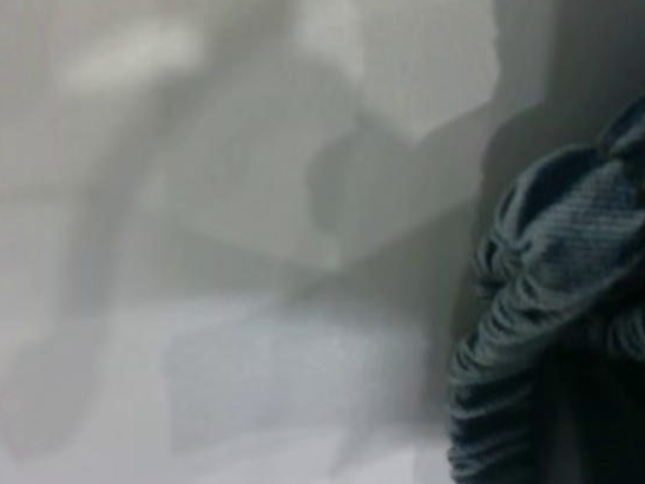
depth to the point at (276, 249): 0.109 meters
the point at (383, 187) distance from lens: 0.111 meters
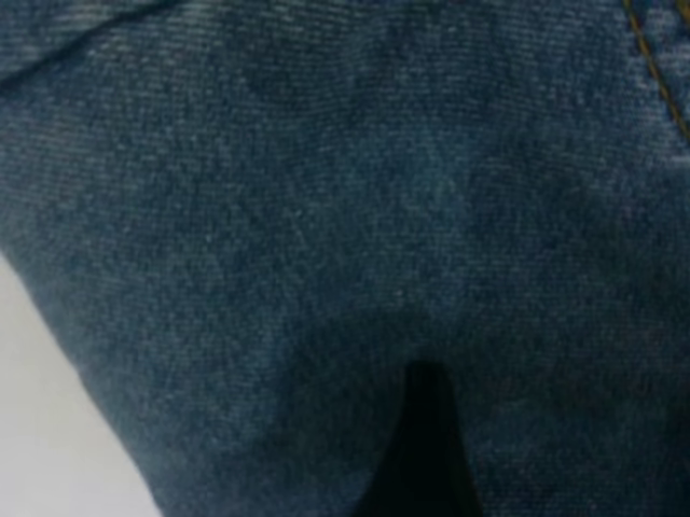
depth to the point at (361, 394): 0.126 meters
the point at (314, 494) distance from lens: 0.127 meters
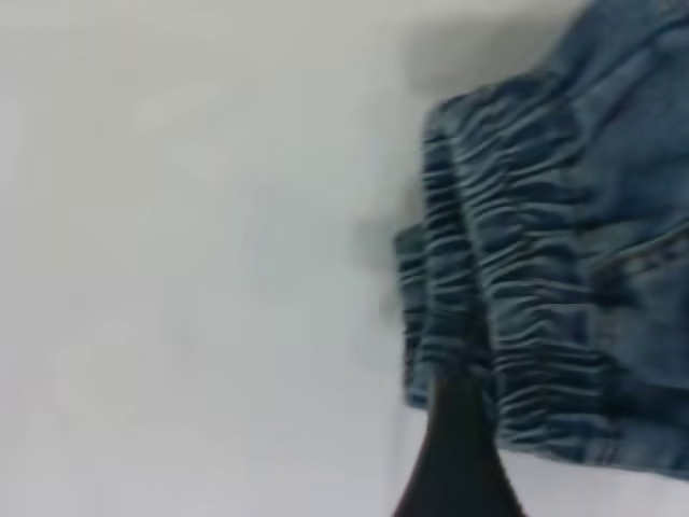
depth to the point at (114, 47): 0.295 meters
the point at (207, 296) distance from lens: 0.307 meters
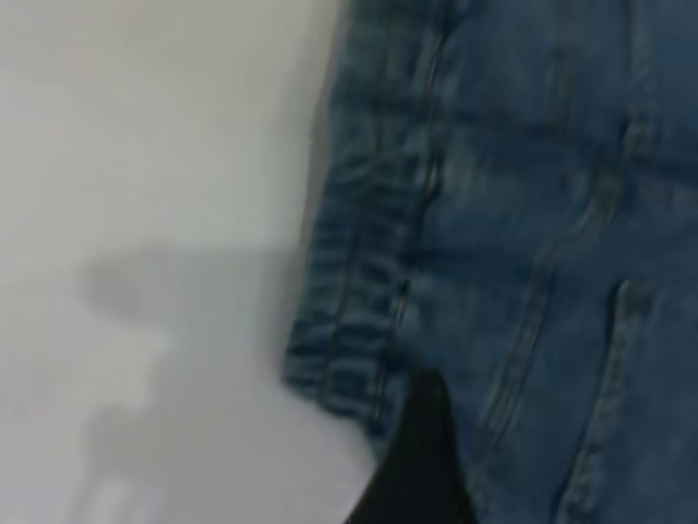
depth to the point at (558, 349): 0.298 meters
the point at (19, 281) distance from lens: 0.258 meters
